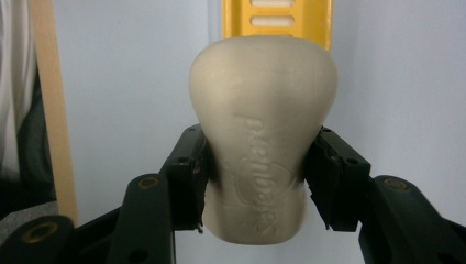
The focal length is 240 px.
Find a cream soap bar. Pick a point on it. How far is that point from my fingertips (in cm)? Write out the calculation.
Where the fingertips would meet: at (251, 145), depth ≈ 11.2 cm
Cream soap bar: at (263, 78), depth ≈ 7.0 cm
Ahead = object depth - fingertip depth = 7.0 - 11.2 = -4.2 cm
Right of the fingertips ≈ 0.0 cm
Down from the fingertips ≈ -2.2 cm
Straight-line distance = sqrt(ahead^2 + right^2 + down^2) = sqrt((-4.2)^2 + 0.0^2 + (-2.2)^2) = 4.7 cm
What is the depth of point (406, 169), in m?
0.269
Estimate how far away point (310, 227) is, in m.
0.275
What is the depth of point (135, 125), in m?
0.244
